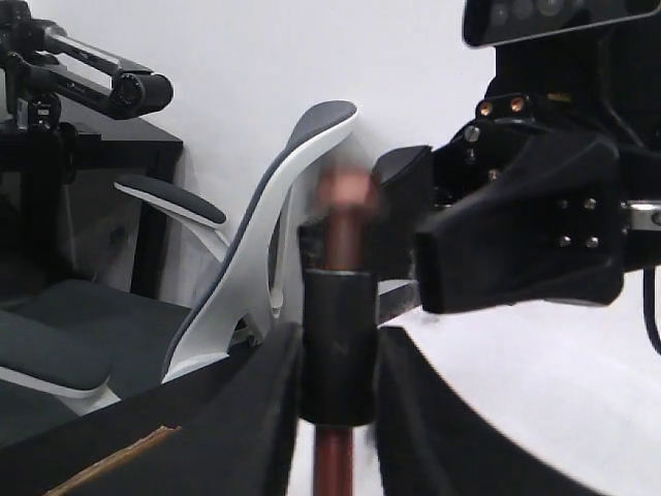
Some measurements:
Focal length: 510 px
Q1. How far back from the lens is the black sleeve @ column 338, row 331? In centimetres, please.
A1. 10.9 centimetres, roughly.

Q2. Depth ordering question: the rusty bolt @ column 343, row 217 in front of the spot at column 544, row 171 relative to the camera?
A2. yes

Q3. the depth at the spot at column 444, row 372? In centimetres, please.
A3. It's about 59.0 centimetres away.

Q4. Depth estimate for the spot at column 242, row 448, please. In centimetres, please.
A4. Close to 6.9 centimetres.

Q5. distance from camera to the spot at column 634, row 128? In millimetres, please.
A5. I'd say 169 millimetres.

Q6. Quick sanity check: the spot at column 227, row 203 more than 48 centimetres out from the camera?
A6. yes

